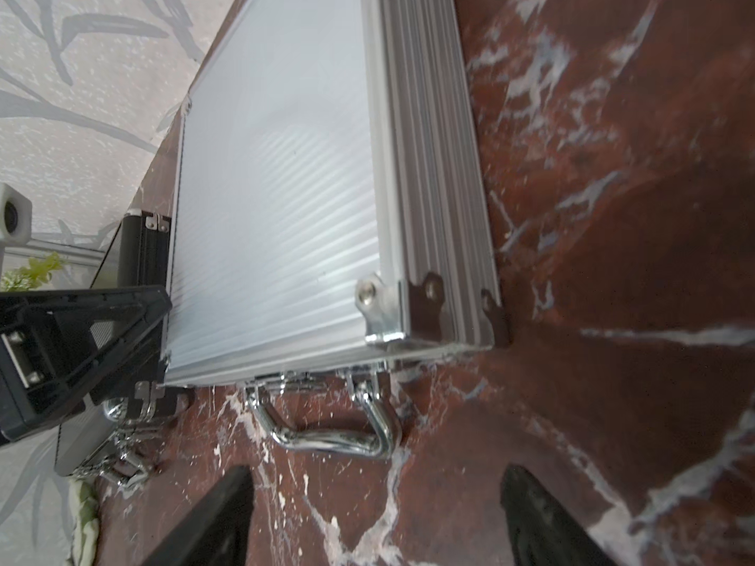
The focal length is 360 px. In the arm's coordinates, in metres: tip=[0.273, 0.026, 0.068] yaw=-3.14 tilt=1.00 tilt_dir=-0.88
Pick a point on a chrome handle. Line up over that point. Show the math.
Chrome handle: pixel (376, 445)
Where the gripper would land: (487, 447)
Error right in the image: about -0.055 m
Error up in the image: about -0.006 m
Image right, in the arm's axes = (cos(yaw), sin(yaw)) = (cos(-3.14), sin(-3.14)) = (-1.000, -0.002)
Image up, in the arm's axes = (-sin(yaw), cos(yaw)) = (0.002, -1.000)
Move = error right * image right + error up * image up = -0.055 * (-1.000, -0.002) + (-0.006) * (0.002, -1.000) = (0.055, 0.006) m
Goal = tip + move = (0.273, 0.026) + (0.055, 0.006) = (0.328, 0.032) m
Length of the move = sqrt(0.055^2 + 0.006^2) = 0.055 m
Lined up before moving (within 0.02 m)? 0.055 >= 0.02, so no
